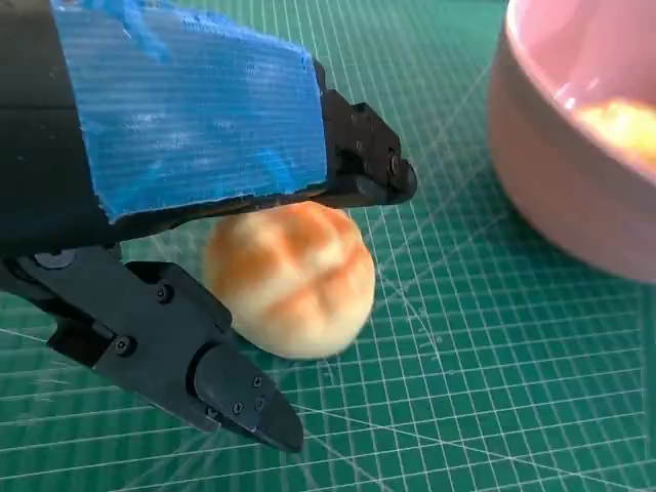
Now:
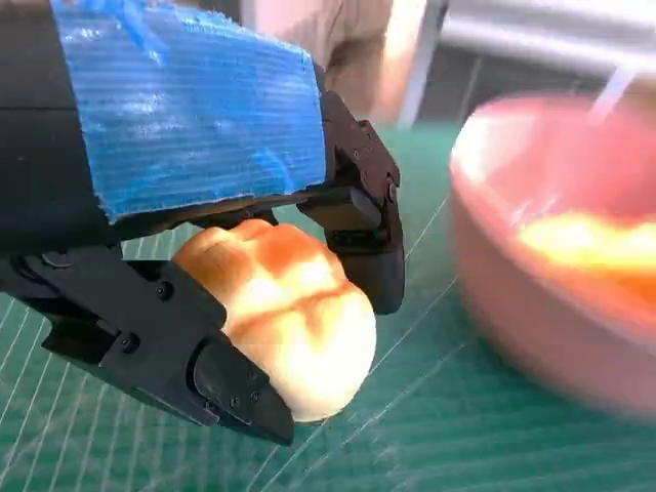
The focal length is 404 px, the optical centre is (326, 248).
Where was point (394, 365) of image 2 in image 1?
[418, 248]
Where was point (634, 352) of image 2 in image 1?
out of view
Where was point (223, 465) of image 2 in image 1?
hidden
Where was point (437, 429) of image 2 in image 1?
[457, 305]
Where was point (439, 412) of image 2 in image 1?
[459, 290]
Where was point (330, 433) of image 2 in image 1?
hidden
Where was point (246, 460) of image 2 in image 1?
hidden
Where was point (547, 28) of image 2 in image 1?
out of view
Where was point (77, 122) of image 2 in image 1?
on the gripper
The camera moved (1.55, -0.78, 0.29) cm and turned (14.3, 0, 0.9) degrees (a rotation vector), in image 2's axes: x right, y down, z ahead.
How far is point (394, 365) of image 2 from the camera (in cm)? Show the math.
In image 1: (418, 248)
Lens distortion: small
Without the rotation = (418, 248) rotated by (-14.3, 0, -0.9) degrees = (422, 349)
Shift in x = 422 - 394 = 28 px
Pixels from centre = 422 - 326 = 96 px
Depth = (focal length × move right - pixels from centre × move ahead) / shift = (404 × 1.55 - 96 × 0.29) / 28 = (626.2 - 27.84) / 28 = 598.36 / 28 = 21.4 cm
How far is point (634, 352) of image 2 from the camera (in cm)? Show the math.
In image 1: out of view, so can't triangulate
Depth ≈ 14.5 cm
